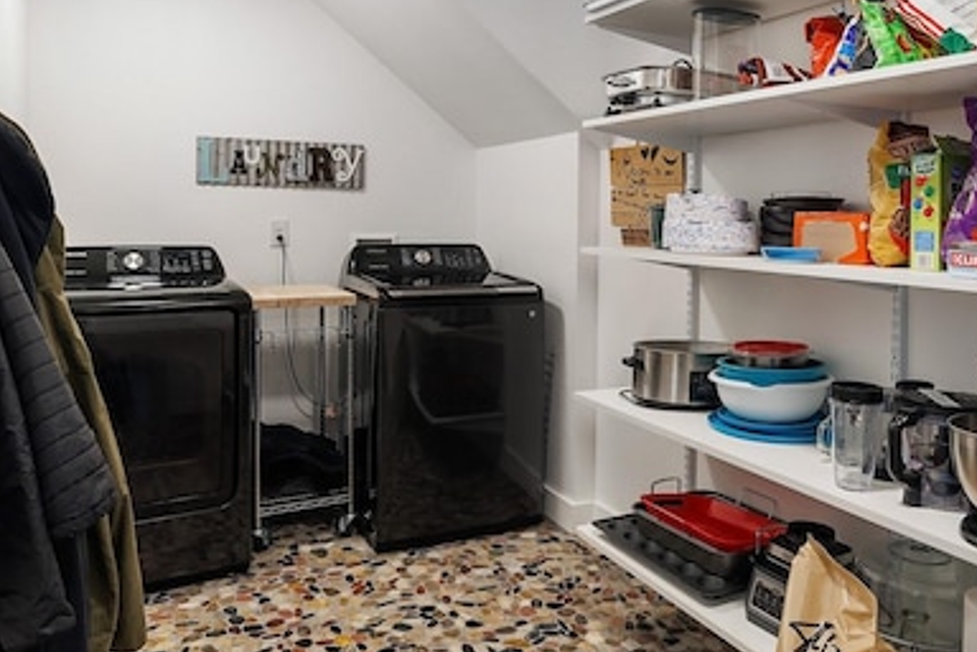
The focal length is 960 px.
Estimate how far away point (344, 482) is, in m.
3.123
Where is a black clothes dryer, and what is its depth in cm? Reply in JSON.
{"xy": [174, 398], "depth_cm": 263.8}
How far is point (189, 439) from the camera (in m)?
2.660
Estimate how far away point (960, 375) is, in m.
1.820
